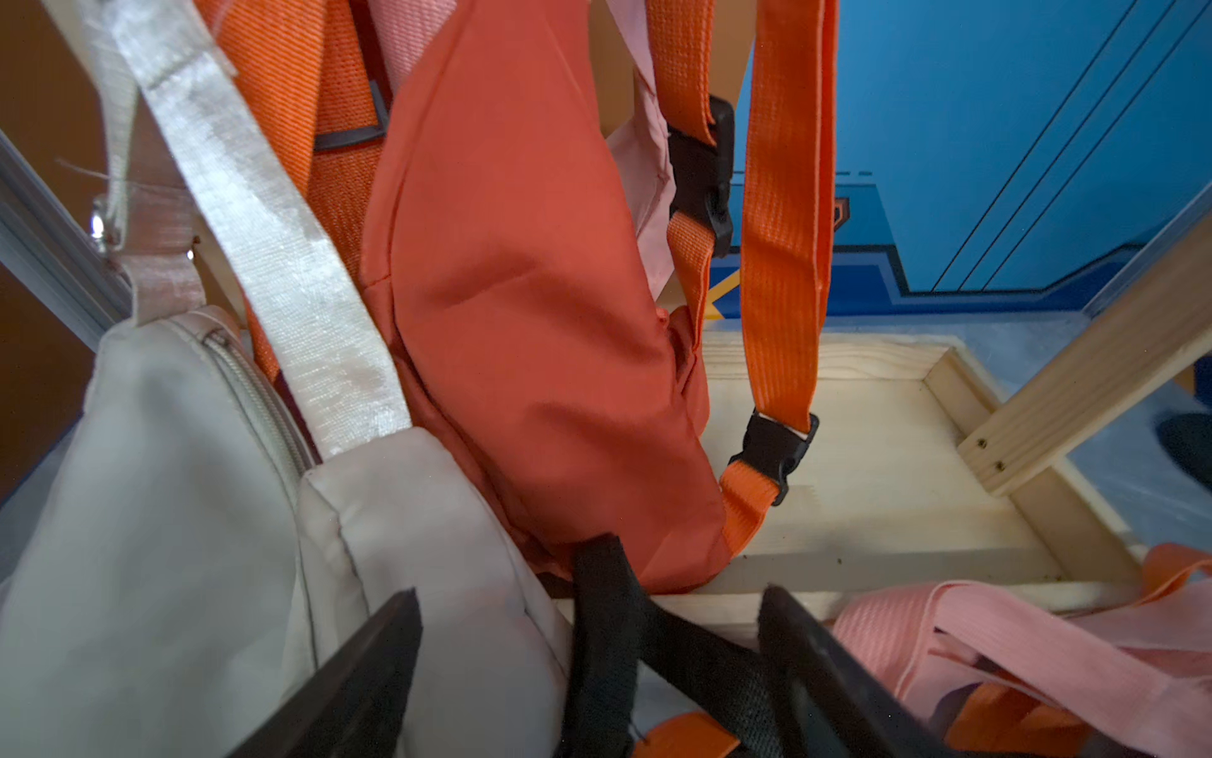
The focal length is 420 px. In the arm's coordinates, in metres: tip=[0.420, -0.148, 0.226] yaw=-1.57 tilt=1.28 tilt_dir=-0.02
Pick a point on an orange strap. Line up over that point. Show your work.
Orange strap: at (292, 51)
Going straight down, the gripper lands at: (578, 692)
Offset right in the picture ≈ -0.093 m
Offset up in the picture ≈ 0.118 m
Picture right, in the arm's axes = (cos(yaw), sin(yaw)) = (cos(-1.57), sin(-1.57)) = (0.001, -1.000)
Picture up, in the arm's axes = (-sin(yaw), cos(yaw)) = (1.000, 0.001)
Move = offset right × picture right + offset up × picture up = -0.093 × (0.001, -1.000) + 0.118 × (1.000, 0.001) = (0.118, 0.093) m
Goal = tip + move = (0.420, -0.148) + (0.118, 0.093) = (0.538, -0.055) m
Distance to move = √(0.118² + 0.093²) = 0.150 m
Already lined up (within 0.02 m)? 0.150 ≥ 0.02, so no
